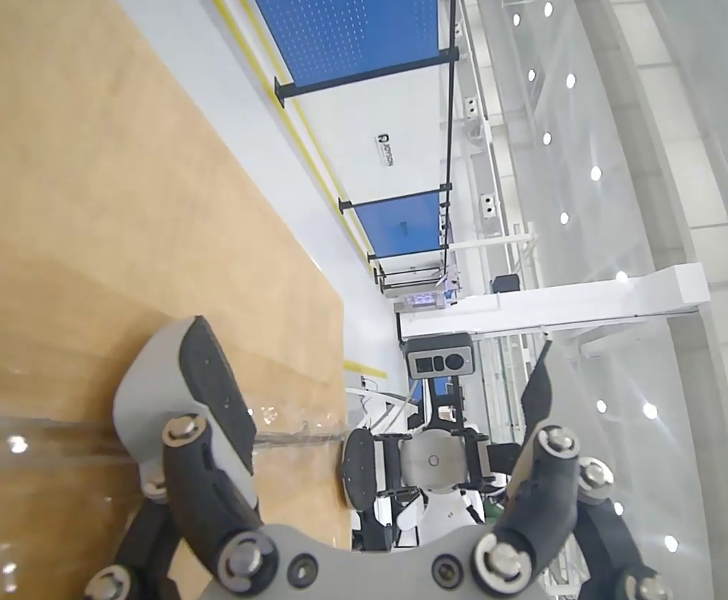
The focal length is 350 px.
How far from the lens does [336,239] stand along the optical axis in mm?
3422

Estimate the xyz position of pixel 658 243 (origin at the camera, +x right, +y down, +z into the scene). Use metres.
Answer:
(5.079, -1.000, 5.713)

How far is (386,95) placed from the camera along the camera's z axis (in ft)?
7.637

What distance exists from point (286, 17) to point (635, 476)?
842.2 centimetres

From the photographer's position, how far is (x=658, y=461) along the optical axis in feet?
17.929

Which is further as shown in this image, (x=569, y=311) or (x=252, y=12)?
(x=569, y=311)

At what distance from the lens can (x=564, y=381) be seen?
0.096 meters

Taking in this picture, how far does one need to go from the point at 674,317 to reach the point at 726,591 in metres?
4.405

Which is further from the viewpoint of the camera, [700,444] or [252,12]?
[700,444]

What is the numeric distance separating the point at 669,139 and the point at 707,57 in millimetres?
1318

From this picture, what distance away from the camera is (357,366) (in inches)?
140.19

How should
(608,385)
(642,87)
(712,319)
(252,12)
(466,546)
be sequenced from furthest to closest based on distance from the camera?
(608,385), (642,87), (712,319), (252,12), (466,546)

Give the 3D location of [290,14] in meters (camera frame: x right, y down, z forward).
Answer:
(-0.389, -1.495, 1.872)

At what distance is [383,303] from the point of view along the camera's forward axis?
560.9 centimetres

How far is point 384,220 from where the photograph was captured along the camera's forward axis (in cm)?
381.0

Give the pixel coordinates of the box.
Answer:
[48, 162]

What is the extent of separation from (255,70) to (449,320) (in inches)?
202.84

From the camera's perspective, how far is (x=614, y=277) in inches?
246.38
